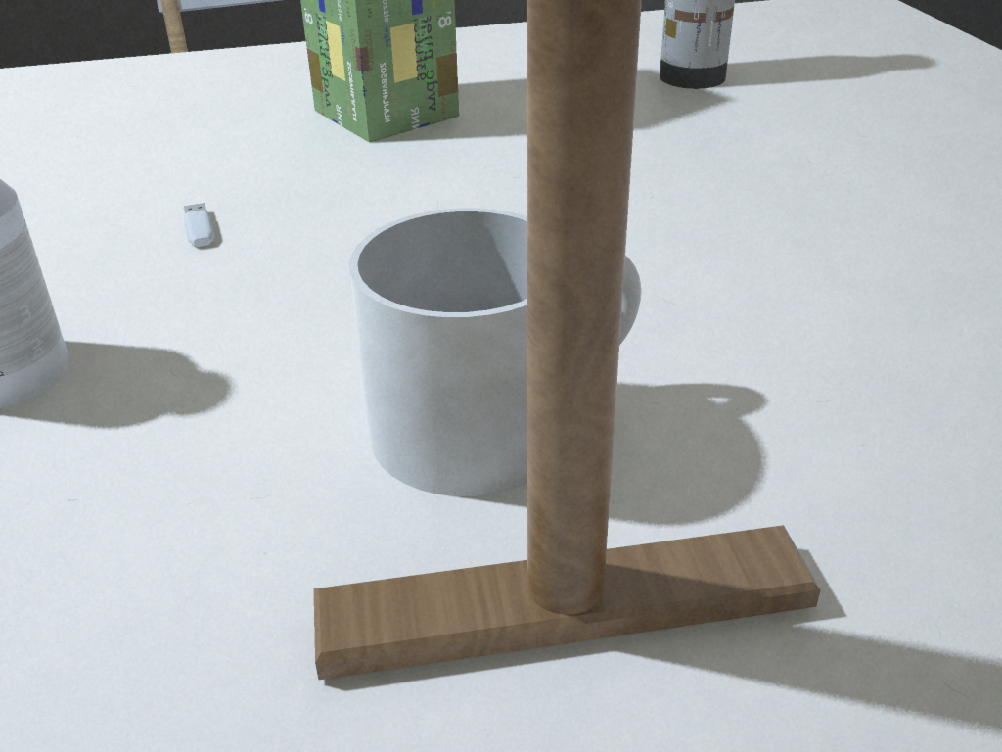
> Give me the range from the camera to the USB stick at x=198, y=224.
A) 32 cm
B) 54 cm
B)
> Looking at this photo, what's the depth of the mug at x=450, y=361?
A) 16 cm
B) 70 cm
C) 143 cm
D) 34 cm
D)
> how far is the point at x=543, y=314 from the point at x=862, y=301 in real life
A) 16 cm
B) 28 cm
B)
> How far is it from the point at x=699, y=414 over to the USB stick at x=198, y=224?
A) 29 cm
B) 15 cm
A)
